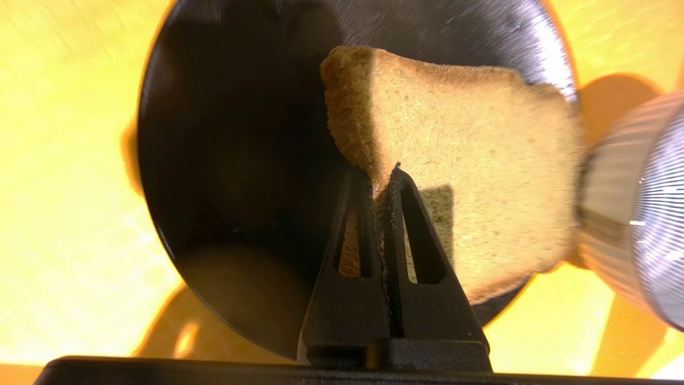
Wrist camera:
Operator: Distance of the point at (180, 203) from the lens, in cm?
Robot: Around 12.9 centimetres.
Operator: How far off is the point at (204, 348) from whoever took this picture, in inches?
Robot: Around 5.9 inches.
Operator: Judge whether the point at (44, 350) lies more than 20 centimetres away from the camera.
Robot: Nope.
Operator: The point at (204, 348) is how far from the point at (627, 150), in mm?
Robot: Around 213 millimetres.
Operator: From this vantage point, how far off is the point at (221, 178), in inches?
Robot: Around 5.3 inches.
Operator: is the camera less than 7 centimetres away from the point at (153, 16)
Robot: Nope.
